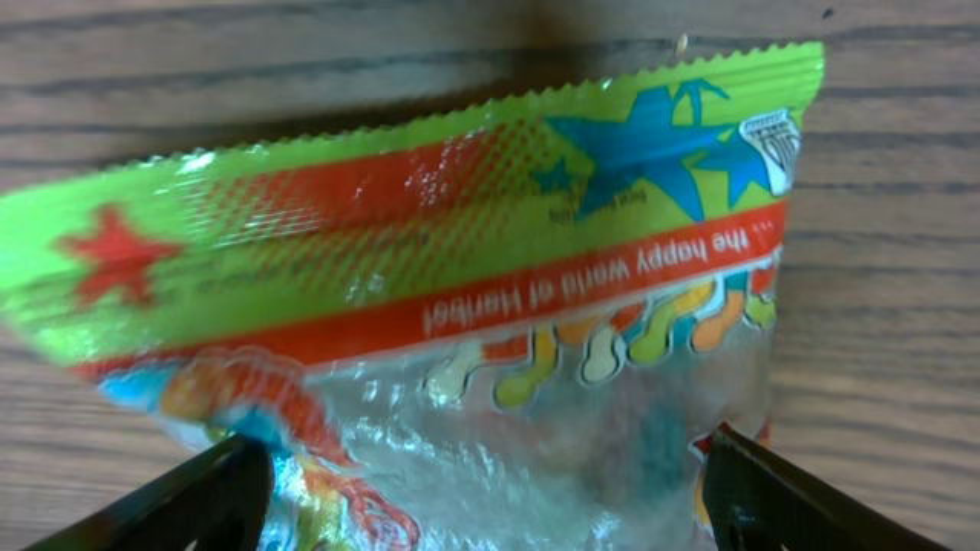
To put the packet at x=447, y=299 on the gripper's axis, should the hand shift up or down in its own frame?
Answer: up
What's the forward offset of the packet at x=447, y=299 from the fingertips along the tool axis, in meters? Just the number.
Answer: 0.009
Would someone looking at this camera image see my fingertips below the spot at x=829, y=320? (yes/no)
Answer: yes
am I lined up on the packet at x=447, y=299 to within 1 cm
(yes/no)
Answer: no
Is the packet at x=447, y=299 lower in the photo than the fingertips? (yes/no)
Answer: no
